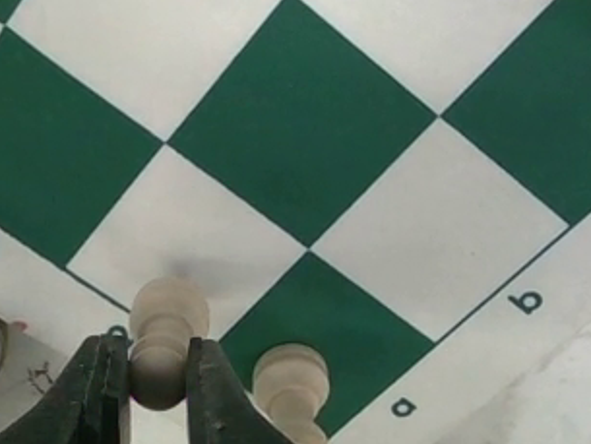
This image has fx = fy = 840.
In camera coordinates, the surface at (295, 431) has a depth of seven inches.
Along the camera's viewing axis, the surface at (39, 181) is six inches out.
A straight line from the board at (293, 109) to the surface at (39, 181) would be two inches long.
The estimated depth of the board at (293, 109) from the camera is six inches.
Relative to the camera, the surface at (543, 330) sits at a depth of seven inches.
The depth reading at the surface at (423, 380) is eight inches.
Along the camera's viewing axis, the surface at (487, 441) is eight inches out.
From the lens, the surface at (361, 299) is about seven inches away.
